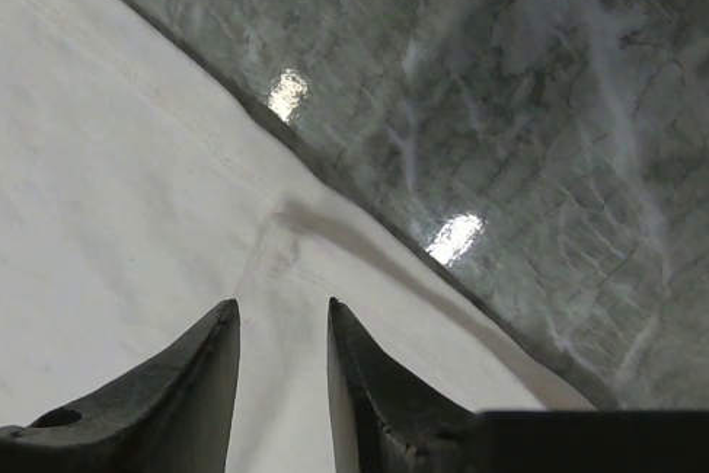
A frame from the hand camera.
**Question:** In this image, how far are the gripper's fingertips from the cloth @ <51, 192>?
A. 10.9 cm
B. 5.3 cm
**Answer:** A

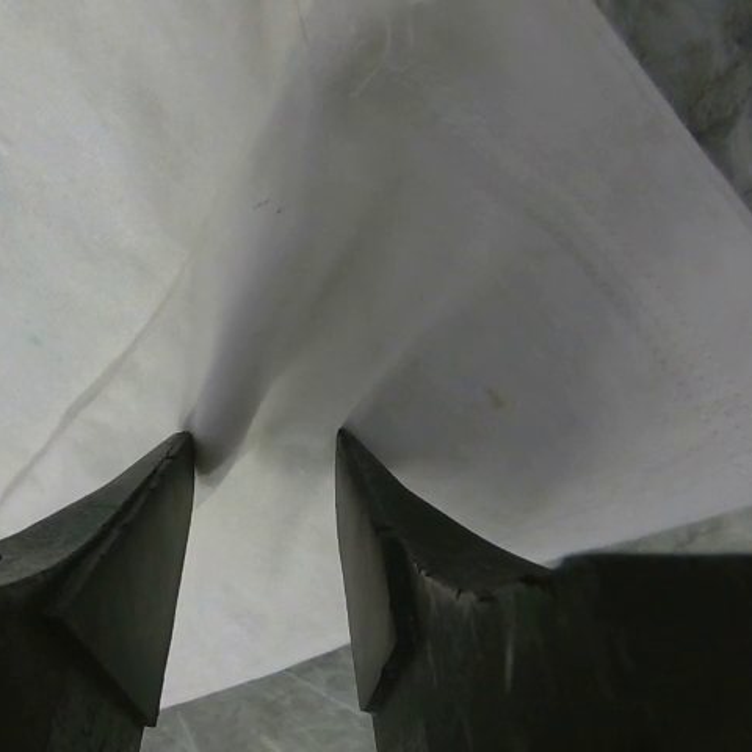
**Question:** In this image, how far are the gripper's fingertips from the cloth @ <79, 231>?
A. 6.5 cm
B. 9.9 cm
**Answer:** A

